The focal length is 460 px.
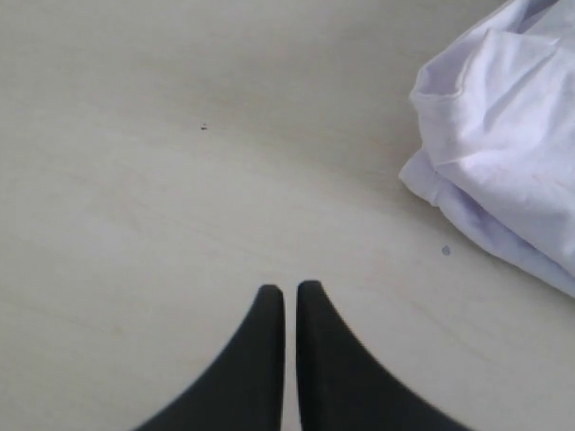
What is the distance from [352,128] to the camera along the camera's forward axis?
0.29 m

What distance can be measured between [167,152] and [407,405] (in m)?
0.26

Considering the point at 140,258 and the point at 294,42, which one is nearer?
the point at 140,258

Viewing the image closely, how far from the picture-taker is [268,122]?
11.70 inches

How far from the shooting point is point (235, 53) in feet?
1.06

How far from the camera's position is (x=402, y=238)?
0.835ft

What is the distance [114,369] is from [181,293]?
0.05m

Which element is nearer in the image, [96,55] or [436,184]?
[436,184]

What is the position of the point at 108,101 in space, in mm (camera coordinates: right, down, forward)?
(-124, -79, 322)

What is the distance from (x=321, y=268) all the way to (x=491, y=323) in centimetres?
8.7

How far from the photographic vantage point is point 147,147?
0.989ft

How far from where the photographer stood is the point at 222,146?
0.29m

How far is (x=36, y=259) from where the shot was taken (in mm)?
279

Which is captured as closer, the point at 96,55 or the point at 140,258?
the point at 140,258

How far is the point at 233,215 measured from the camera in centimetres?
27.4

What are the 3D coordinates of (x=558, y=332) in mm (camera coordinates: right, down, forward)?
(129, 55, 227)

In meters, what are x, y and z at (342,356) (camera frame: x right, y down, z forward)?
(0.010, 0.025, 0.083)

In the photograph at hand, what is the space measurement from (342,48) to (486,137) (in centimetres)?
14.2

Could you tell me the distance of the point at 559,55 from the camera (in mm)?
207

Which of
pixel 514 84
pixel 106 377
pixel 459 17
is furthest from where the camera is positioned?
pixel 459 17

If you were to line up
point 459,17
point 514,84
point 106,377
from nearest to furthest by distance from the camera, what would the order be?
point 514,84, point 106,377, point 459,17

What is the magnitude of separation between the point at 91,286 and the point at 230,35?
0.20m

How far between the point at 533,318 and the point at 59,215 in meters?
0.27
